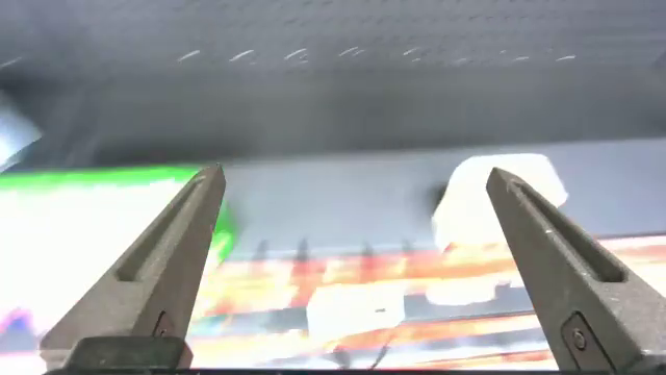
true distance the white tub located at (466, 205) to the spot at pixel (394, 101): 0.22 m
real distance the spot at pixel (69, 99) to the spot at pixel (275, 221): 0.36 m
depth at the spot at pixel (52, 313): 0.34 m
camera depth of the white tub located at (466, 205): 0.32 m
